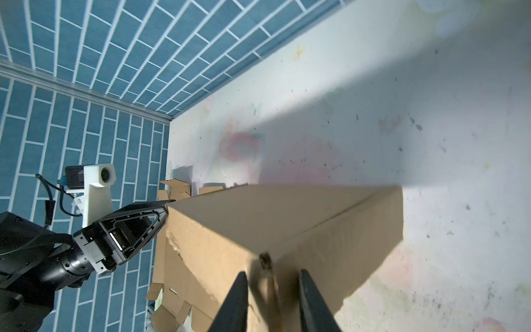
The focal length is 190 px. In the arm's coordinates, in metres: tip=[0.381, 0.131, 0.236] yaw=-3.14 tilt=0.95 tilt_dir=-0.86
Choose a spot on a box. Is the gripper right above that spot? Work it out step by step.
Box: pixel (330, 231)
Where the gripper would land: (268, 281)
Error right in the picture ≈ 0.019 m
Error up in the picture ≈ 0.022 m
Picture right, in the arm's axes = (cos(yaw), sin(yaw)) = (cos(-3.14), sin(-3.14)) = (-1.000, -0.002)
Picture up, in the arm's axes = (-sin(yaw), cos(yaw)) = (0.002, -1.000)
Move = error right * picture right + error up * picture up = 0.019 * (-1.000, -0.002) + 0.022 * (0.002, -1.000) = (-0.019, -0.022) m
Target = tip + move = (0.381, 0.131) + (-0.019, -0.022) = (0.362, 0.109) m
Length of the move = sqrt((-0.019)^2 + (-0.022)^2) = 0.029 m
Lined up (within 0.02 m)? 0.029 >= 0.02, so no
